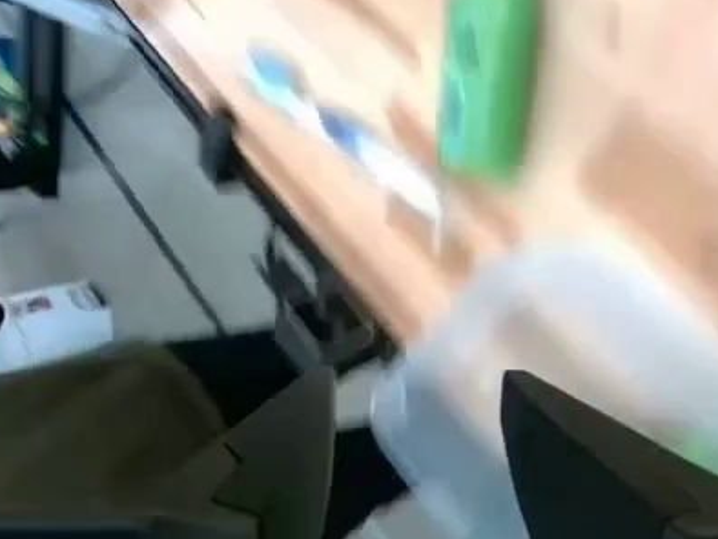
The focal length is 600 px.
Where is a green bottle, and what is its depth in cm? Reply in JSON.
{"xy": [491, 51], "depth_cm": 23.9}
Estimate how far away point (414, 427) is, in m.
0.291
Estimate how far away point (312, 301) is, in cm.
35.0
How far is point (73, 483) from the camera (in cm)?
50.2
